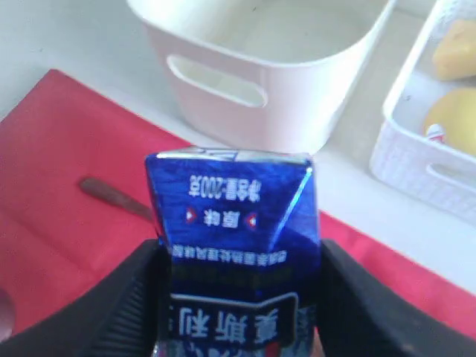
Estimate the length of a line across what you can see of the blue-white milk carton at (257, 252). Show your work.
Real size ≈ 4.1 cm
Edges: (168, 252), (320, 252)
Size in the image = 320 − 168 = 152 px
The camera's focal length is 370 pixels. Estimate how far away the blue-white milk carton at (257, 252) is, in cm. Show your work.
Distance from the camera = focal length × real size / size in the image = 370 × 4.1 / 152 = 10.0 cm
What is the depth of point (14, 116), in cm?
39.3
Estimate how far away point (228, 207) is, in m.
0.09
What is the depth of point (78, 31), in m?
0.45
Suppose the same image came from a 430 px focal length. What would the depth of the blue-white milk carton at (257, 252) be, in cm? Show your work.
Distance from the camera = focal length × real size / size in the image = 430 × 4.1 / 152 = 11.6 cm
